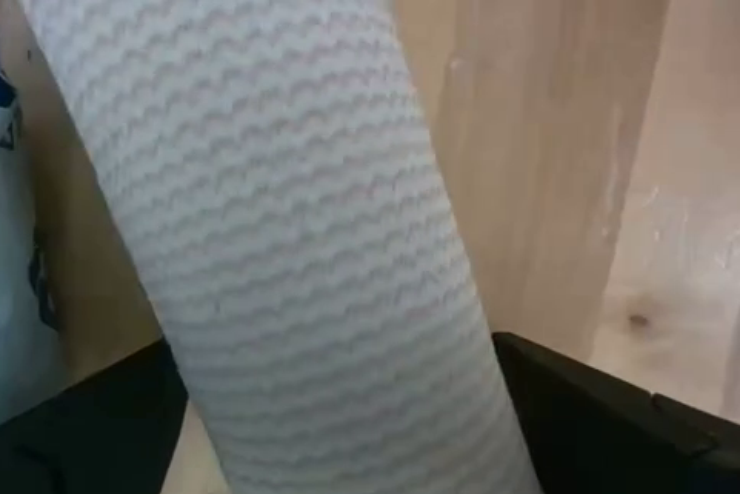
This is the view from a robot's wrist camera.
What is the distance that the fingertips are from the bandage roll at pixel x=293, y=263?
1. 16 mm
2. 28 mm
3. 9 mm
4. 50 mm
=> 4.
